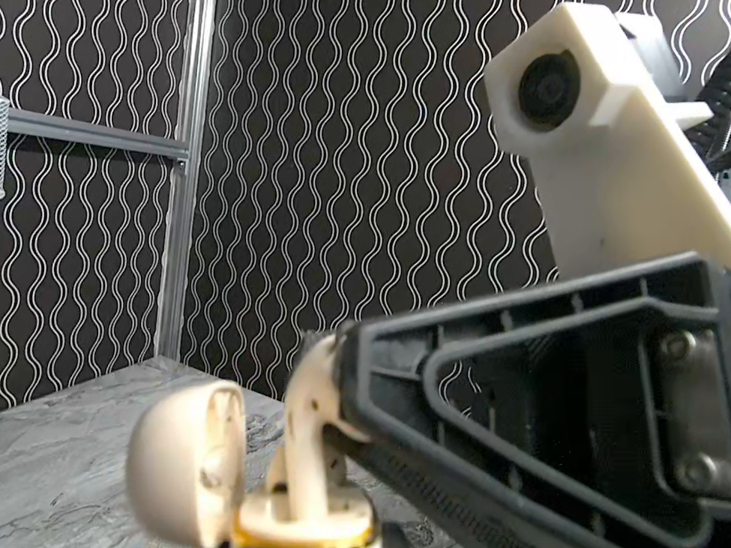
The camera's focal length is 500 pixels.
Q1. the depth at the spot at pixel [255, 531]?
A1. 0.068 meters

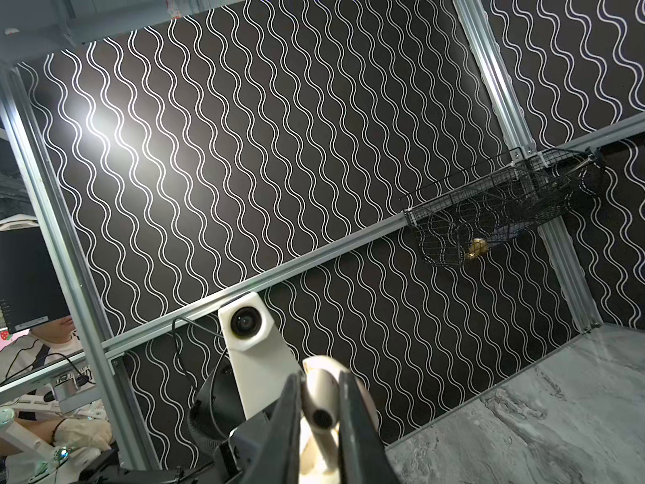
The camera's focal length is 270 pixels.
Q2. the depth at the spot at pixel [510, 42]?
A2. 0.636 meters

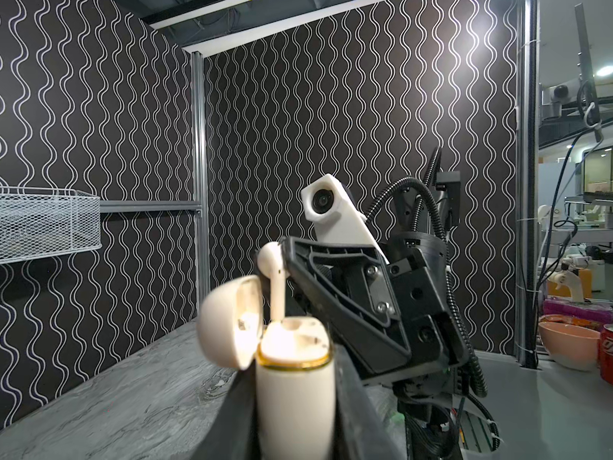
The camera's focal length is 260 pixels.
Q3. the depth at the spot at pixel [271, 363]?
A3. 0.068 meters

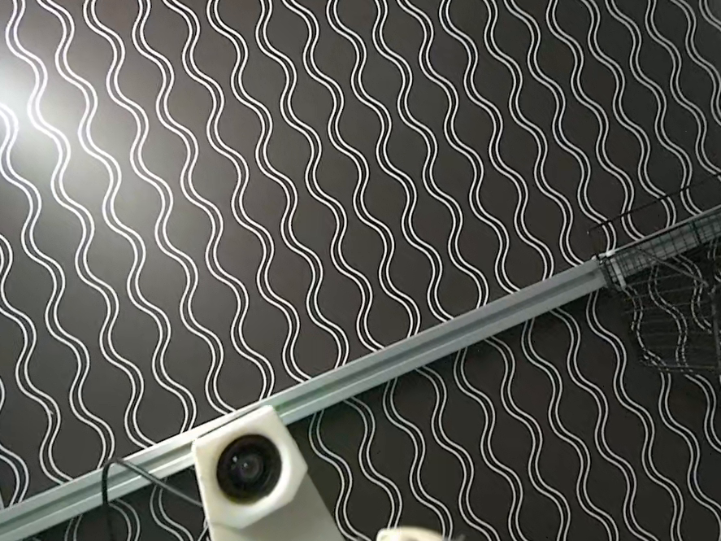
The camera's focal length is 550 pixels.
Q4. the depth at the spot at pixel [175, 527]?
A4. 0.548 meters

